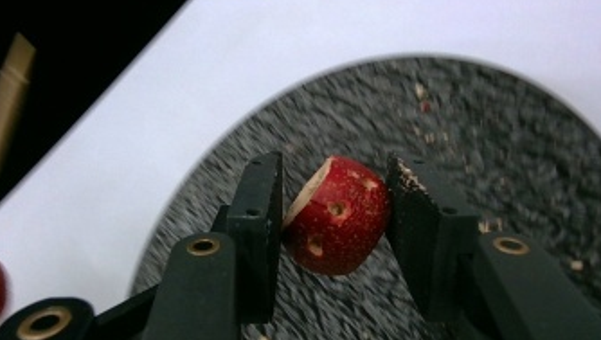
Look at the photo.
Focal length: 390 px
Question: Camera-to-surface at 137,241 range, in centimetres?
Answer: 26.4 cm.

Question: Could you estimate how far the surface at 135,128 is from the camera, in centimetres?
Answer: 37.1 cm.

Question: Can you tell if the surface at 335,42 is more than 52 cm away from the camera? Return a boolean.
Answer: False

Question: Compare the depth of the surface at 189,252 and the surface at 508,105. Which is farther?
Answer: The surface at 508,105.

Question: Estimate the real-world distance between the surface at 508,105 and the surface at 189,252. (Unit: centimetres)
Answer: 13.5 cm.

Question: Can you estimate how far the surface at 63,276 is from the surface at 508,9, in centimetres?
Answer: 33.8 cm.

